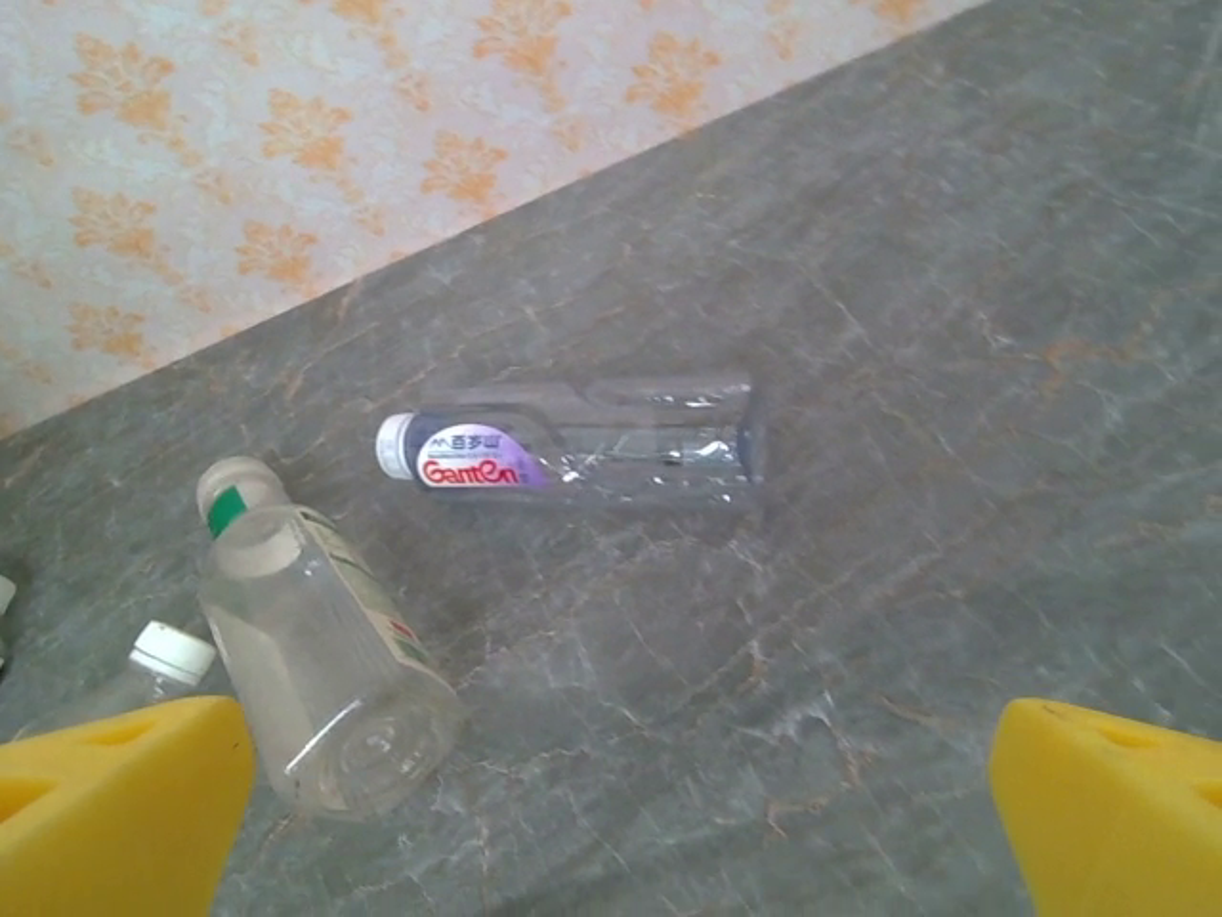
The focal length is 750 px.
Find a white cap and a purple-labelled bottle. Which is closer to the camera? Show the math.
White cap: pixel (167, 650), depth ≈ 32.5 cm
Purple-labelled bottle: pixel (680, 438), depth ≈ 29.2 cm
Comparison: 29.2 < 32.5
Closer: purple-labelled bottle
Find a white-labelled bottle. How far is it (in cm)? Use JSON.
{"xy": [354, 717], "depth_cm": 25.4}
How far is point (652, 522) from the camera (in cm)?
32.8
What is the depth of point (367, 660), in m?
0.27
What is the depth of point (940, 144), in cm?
39.6
